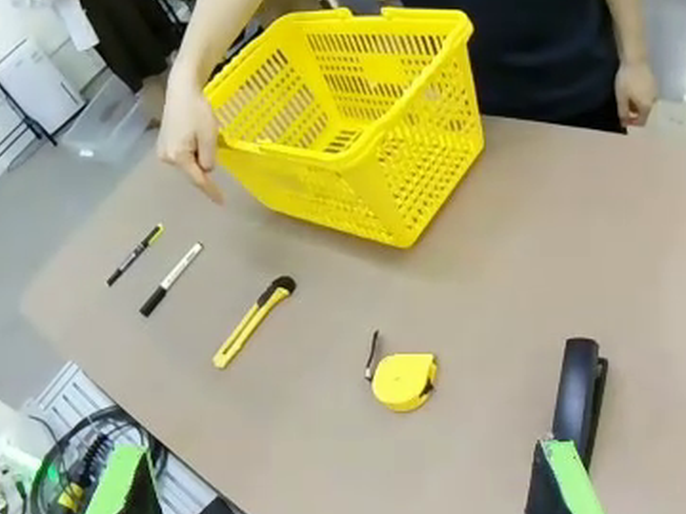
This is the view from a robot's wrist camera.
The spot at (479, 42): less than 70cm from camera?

No.

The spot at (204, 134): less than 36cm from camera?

No.

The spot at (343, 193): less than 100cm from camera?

Yes.

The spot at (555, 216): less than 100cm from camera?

Yes.

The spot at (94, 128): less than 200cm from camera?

No.

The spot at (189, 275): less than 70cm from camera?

No.

